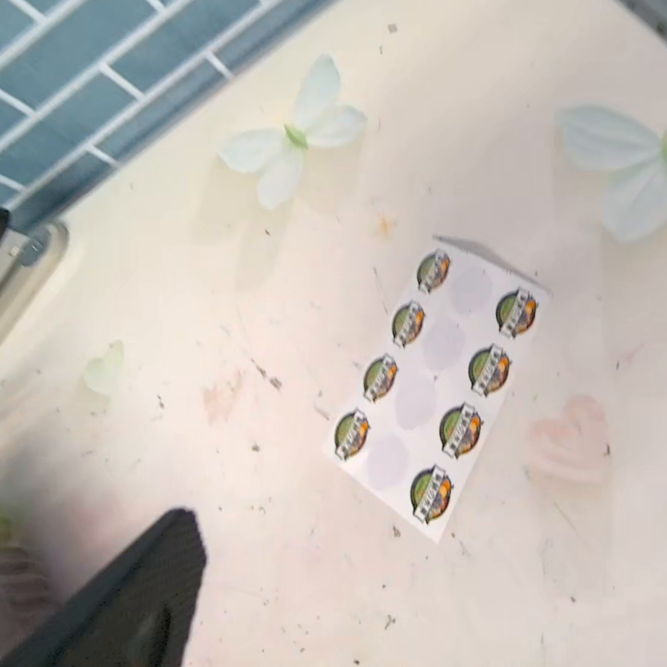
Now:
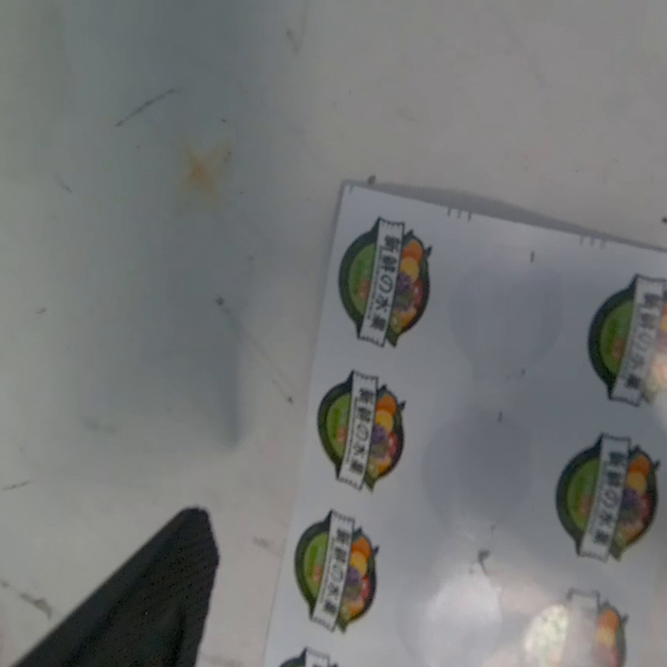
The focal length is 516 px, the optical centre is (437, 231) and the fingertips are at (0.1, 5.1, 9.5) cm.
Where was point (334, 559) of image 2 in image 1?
[380, 373]
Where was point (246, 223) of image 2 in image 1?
[393, 243]
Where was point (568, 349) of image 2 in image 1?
[488, 308]
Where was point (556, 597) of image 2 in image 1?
[458, 405]
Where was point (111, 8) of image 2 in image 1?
[376, 169]
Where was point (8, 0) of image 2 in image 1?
[344, 160]
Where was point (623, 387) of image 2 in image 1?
[505, 328]
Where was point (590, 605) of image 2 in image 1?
[470, 412]
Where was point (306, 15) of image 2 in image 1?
[436, 183]
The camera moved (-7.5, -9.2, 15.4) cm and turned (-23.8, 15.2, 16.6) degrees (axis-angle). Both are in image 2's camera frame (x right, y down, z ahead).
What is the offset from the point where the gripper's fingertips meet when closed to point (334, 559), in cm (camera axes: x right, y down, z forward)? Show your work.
Match in image 1: (380, 373)
Lens distortion: small
Without the rotation = (380, 373) rotated by (23.8, -15.2, -16.6) degrees = (252, 190)
Shift in y = 190 - 559 = -369 px
Pixels from centre = 190 - 231 = -41 px
Depth = (focal length * move down - pixels from centre * move ahead) / shift = (516 * (-9.2) - (-41) * 15.4) / (-369) = (-4747.2 - (-631.4)) / (-369) = -4115.8 / (-369) = 11.2 cm
Right of the camera ≈ -2.2 cm
Down from the camera ≈ 6.7 cm
From the fingertips = (right, down, depth) - fingertips = (-2.2, 6.7, 11.2) - (0.1, 5.1, 9.5) = (-2.3, 1.6, 1.7) cm
Between the fingers? no
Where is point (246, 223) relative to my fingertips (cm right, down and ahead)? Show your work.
Match in image 1: (393, 243)
Lens distortion: small
Without the rotation = (393, 243) rotated by (23.8, -15.2, -16.6) degrees = (211, 50)
Shift in y = 50 - 223 = -173 px
Pixels from centre = 50 - 231 = -181 px
Depth = (focal length * move down - pixels from centre * move ahead) / shift = (516 * (-9.2) - (-181) * 15.4) / (-173) = (-4747.2 - (-2787.4)) / (-173) = -1959.8 / (-173) = 11.3 cm
Right of the camera = (x - centre x) * depth / focal length = (246 - 437) * 11.3 / 516 = -4.2 cm
Down from the camera = (y - centre y) * depth / focal length = (223 - 231) * 11.3 / 516 = -0.2 cm
From the fingertips = (right, down, depth) - fingertips = (-4.2, -0.2, 11.3) - (0.1, 5.1, 9.5) = (-4.3, -5.3, 1.8) cm
Between the fingers? no
